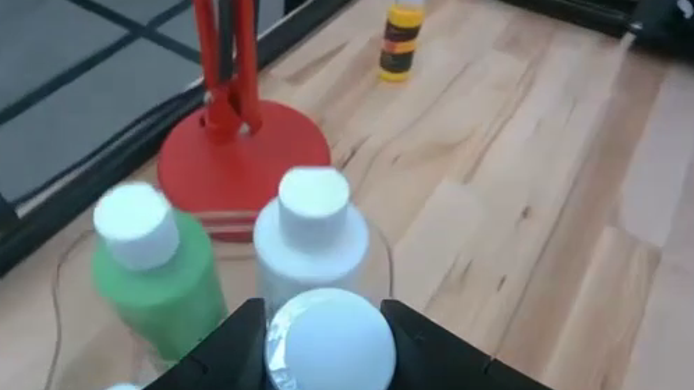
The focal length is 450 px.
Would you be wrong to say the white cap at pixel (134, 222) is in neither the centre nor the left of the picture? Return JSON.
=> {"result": "yes"}
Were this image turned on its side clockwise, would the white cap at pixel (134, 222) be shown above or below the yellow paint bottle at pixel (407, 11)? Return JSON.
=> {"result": "above"}
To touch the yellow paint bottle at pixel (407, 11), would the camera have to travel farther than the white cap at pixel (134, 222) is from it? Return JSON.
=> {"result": "yes"}
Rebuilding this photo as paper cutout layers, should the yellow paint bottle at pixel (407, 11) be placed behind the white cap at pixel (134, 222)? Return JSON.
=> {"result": "yes"}
